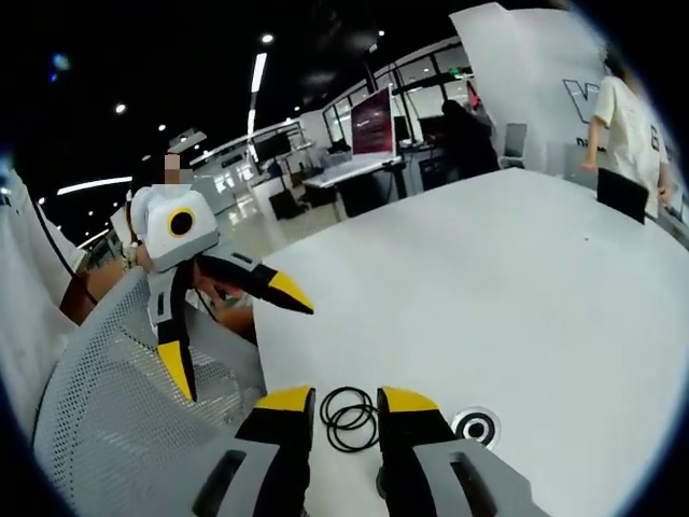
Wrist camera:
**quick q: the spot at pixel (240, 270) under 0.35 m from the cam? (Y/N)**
Y.

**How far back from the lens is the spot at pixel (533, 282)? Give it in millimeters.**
About 232 mm.

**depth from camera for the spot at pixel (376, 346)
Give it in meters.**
That's 0.233 m.

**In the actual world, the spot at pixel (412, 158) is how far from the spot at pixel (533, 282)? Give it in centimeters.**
189.5 cm or so.

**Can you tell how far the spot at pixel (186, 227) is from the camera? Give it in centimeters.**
That's 17.0 cm.

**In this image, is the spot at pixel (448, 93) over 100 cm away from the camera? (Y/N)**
Y.

